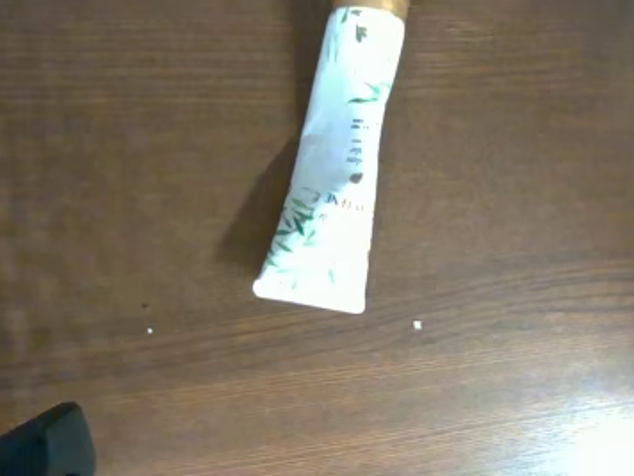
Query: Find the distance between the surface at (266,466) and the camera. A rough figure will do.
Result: 38 centimetres
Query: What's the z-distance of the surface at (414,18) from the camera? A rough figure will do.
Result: 40 centimetres
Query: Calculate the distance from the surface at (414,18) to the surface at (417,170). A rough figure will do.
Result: 11 centimetres
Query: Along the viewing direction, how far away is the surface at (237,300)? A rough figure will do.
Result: 38 centimetres
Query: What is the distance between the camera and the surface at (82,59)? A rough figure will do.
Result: 38 centimetres
